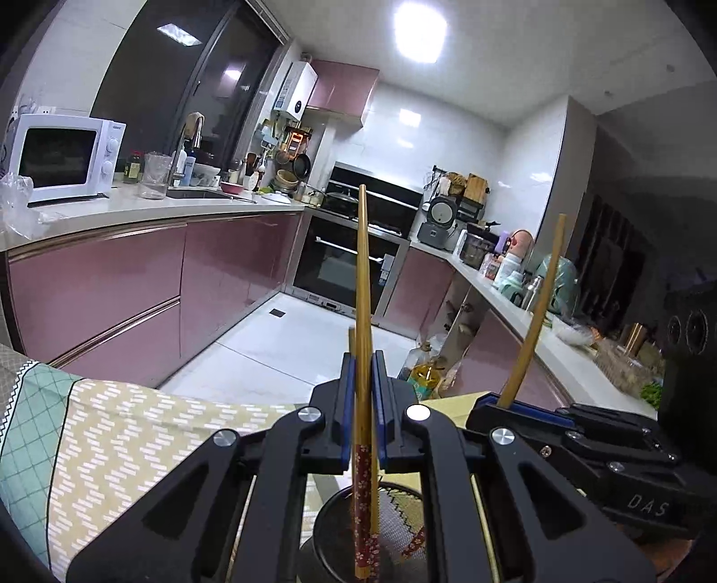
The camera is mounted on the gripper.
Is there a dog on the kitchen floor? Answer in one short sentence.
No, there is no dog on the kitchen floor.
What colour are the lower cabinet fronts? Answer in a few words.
Dusty pink
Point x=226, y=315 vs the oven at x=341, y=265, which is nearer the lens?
I'd say point x=226, y=315.
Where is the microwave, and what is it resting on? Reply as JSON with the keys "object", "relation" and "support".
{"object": "microwave", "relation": "on", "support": "countertop"}
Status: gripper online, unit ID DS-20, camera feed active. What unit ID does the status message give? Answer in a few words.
DS-20
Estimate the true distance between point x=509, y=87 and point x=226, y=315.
Roughly 8.6ft in a straight line.
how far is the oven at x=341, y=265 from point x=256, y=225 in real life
I get 3.1ft.
